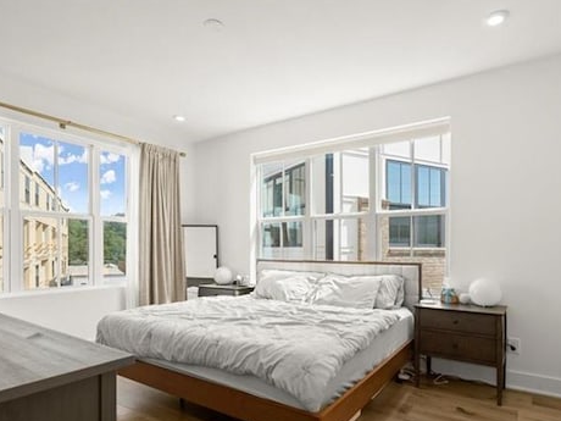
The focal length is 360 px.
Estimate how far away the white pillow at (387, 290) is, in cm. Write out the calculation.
Edge pixels: (390, 274), (390, 309)
Real span ≈ 31.9 cm
Span in pixels = 309 − 274 = 35 px
Depth = focal length × real span ÷ span in pixels = 360 × 31.9 ÷ 35 = 328.1 cm
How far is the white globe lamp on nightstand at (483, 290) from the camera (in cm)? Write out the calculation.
Edge pixels: (467, 292), (502, 292)
Real span ≈ 27.8 cm
Span in pixels = 502 − 467 = 35 px
Depth = focal length × real span ÷ span in pixels = 360 × 27.8 ÷ 35 = 285.9 cm
